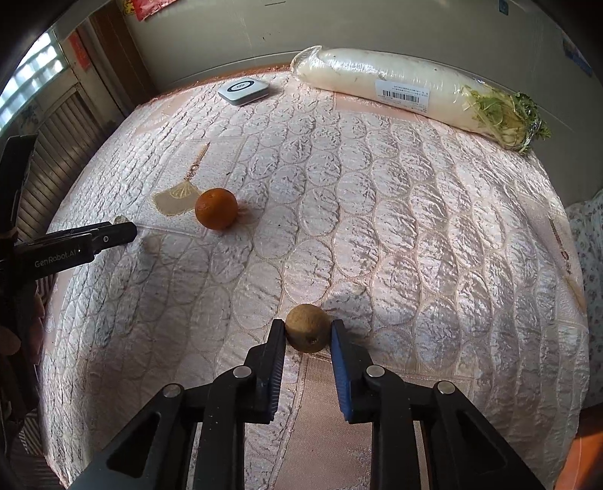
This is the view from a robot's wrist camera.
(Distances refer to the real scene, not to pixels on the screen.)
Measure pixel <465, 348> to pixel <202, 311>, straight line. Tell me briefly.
About 17.1 cm, straight-line.
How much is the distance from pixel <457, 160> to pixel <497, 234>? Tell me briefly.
I'd say 8.6 cm.
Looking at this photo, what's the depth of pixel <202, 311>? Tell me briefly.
Roughly 14.2 cm from the viewpoint.
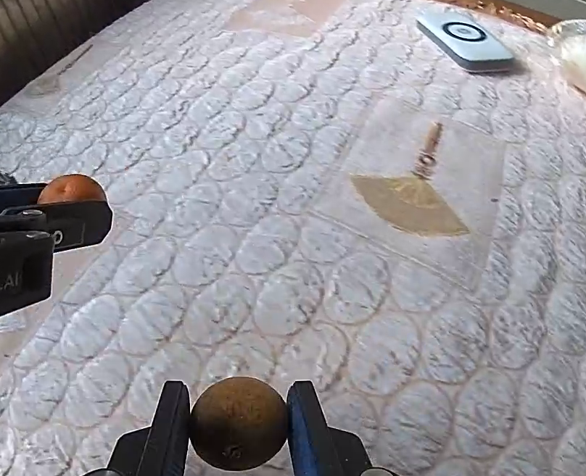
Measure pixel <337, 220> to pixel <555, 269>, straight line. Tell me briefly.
About 13.3 cm, straight-line.
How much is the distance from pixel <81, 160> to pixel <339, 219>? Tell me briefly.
I'd say 20.4 cm.
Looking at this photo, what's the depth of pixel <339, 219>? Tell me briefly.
Roughly 25.7 cm from the viewpoint.
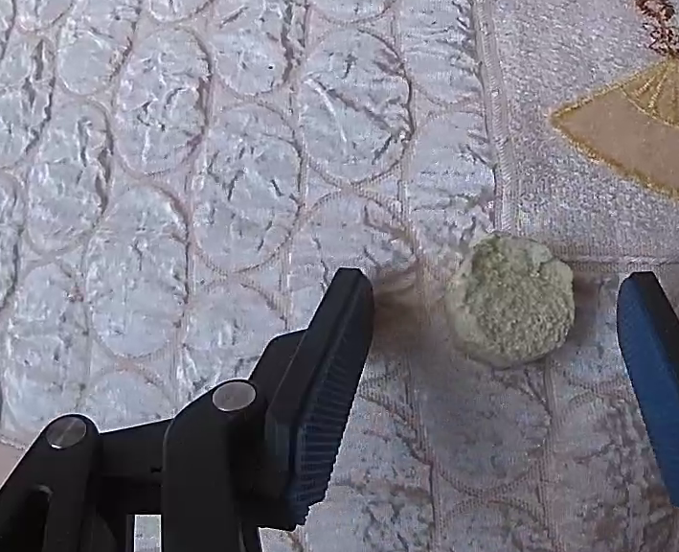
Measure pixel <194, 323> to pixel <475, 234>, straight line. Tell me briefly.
About 7.0 cm, straight-line.
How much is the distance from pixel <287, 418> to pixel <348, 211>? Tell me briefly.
I'd say 6.7 cm.
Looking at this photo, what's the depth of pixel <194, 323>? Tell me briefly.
Roughly 14.0 cm from the viewpoint.
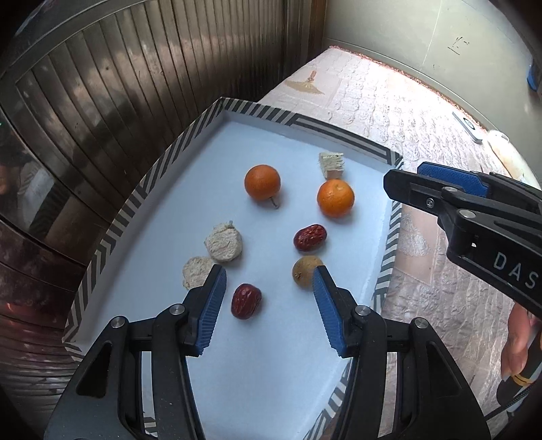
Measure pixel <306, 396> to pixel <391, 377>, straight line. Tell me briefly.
About 8.1 cm, straight-line.
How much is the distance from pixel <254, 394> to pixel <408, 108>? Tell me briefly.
I'd say 48.7 cm.
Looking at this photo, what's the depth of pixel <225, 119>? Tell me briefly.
Roughly 24.6 cm from the viewpoint.
